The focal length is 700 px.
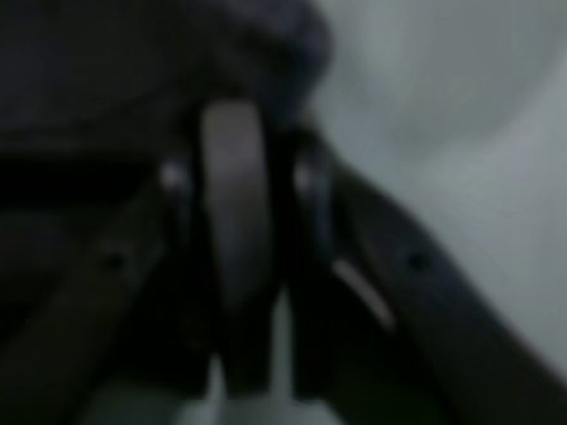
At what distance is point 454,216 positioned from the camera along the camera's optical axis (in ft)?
0.680

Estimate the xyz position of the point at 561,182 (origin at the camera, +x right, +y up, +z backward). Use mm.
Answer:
(85, 9, -214)

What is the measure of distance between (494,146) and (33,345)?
0.569 feet

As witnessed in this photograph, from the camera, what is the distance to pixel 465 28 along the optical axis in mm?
223

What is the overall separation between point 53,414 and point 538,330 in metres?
0.170

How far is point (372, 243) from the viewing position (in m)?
0.086

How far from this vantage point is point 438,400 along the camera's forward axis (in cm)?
6.5

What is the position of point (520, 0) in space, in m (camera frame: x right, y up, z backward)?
(0.077, 0.069, -0.228)

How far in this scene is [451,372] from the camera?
0.066 meters

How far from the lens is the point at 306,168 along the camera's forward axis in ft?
0.327

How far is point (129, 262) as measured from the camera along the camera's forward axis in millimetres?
85

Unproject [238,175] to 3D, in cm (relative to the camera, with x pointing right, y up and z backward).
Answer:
(-0.7, 0.6, -10.3)

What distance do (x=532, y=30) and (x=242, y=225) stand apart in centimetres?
16.2

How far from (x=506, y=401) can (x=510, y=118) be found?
170 millimetres

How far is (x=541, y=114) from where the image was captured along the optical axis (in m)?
0.219

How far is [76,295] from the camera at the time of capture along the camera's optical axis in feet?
0.259
